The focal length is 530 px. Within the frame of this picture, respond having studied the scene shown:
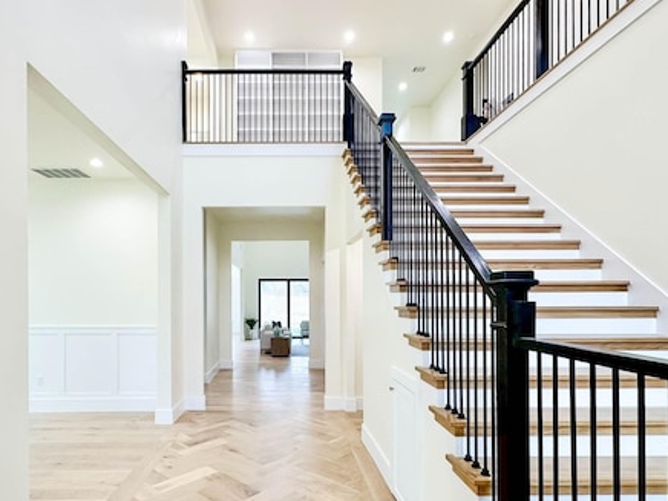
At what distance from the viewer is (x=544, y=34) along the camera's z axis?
4752 mm

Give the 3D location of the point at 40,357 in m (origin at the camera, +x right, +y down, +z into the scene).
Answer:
(-3.24, 1.18, 5.81)

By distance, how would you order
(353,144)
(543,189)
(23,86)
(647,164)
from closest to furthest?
(23,86) < (647,164) < (543,189) < (353,144)

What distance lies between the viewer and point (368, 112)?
15.3ft

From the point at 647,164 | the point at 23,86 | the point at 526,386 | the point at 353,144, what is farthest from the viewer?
the point at 353,144

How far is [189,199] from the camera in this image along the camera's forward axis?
19.8ft

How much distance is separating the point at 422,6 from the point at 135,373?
665cm

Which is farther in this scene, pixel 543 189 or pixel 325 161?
pixel 325 161

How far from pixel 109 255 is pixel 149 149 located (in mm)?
1877

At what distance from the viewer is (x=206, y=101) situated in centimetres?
699

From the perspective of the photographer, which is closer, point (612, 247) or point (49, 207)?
point (612, 247)

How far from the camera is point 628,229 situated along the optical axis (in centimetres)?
336

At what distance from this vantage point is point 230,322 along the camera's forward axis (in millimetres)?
9287

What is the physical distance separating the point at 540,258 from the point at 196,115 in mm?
5026

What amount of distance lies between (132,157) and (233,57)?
6.40 meters

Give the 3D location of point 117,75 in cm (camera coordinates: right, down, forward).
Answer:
(-151, -122, 363)

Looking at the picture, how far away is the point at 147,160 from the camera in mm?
4548

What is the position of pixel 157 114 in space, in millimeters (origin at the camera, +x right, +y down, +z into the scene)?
(-1658, -1279, 4879)

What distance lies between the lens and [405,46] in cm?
937

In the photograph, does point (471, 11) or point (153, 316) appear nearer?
point (153, 316)

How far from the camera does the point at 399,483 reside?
325 centimetres

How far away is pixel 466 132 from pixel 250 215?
3.37 m

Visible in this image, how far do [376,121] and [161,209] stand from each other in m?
2.49
